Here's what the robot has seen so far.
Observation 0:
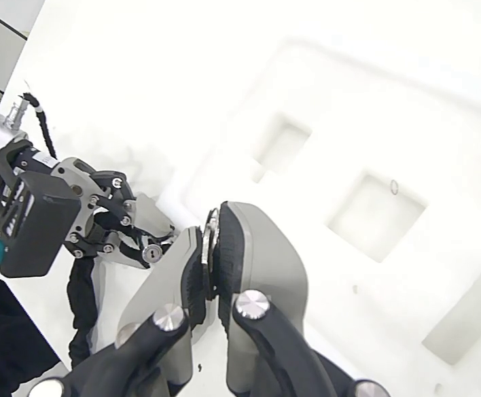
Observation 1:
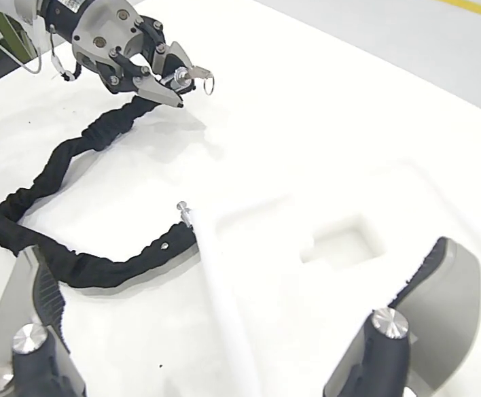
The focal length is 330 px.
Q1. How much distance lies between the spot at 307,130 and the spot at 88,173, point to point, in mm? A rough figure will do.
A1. 255 millimeters

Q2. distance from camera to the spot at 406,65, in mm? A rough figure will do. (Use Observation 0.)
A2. 266 millimeters

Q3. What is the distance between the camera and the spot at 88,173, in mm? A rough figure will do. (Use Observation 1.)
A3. 376 millimeters

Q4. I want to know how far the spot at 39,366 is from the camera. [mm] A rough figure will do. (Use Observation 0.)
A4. 630 millimeters

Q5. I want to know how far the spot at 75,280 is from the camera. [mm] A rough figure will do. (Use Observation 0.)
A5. 358 millimeters

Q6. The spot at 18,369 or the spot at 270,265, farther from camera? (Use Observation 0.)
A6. the spot at 18,369

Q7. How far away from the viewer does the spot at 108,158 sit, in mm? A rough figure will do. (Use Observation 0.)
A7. 420 millimeters

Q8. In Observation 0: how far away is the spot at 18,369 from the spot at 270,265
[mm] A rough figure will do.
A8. 773 millimeters

